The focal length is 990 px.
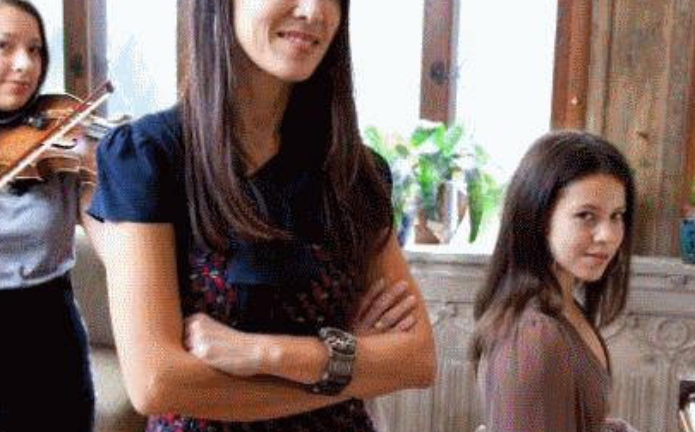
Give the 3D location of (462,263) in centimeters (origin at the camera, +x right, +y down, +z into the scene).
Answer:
(40, 16, 341)

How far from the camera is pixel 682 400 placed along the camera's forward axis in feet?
6.97

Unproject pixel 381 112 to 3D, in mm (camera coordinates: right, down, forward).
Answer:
(135, -406, 3900)

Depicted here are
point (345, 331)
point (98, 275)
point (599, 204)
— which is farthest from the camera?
point (98, 275)

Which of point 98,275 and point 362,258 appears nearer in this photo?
point 362,258

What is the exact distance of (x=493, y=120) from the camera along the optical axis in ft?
12.5

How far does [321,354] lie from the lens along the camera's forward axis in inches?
38.0

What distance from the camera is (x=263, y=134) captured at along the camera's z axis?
3.41 feet

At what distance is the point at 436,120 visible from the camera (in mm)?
3775

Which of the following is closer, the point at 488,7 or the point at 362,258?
the point at 362,258

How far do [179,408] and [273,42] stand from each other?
0.36 metres

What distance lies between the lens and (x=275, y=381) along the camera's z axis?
953mm

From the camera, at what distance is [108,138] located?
39.4 inches

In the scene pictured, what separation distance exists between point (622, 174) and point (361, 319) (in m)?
0.64

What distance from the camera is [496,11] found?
3.75 metres

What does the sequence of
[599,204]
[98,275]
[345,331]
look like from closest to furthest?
[345,331] → [599,204] → [98,275]

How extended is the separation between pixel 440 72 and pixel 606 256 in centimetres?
233

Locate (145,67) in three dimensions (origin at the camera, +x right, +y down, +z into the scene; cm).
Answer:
(-82, -60, 403)

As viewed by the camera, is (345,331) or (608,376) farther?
(608,376)

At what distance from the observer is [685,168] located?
3496 mm

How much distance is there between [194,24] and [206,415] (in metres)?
0.39

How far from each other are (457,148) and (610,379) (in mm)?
2084

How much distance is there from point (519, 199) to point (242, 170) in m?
0.67
